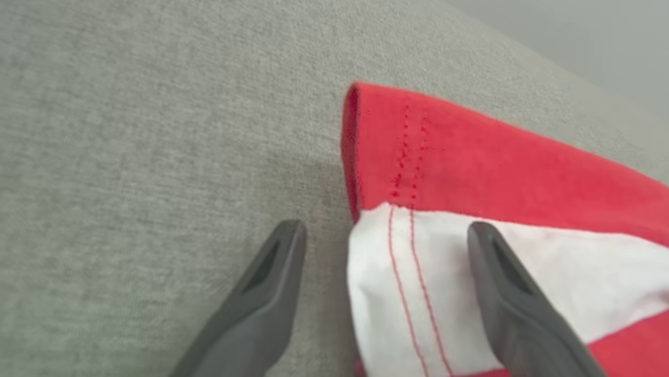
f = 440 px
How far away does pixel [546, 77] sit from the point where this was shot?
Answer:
0.267 metres
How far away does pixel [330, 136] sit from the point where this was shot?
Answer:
0.151 metres
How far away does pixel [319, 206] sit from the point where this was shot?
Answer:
0.132 metres
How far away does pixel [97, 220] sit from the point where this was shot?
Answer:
0.105 metres
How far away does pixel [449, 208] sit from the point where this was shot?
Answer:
0.113 metres
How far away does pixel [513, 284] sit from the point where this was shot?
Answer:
0.079 metres
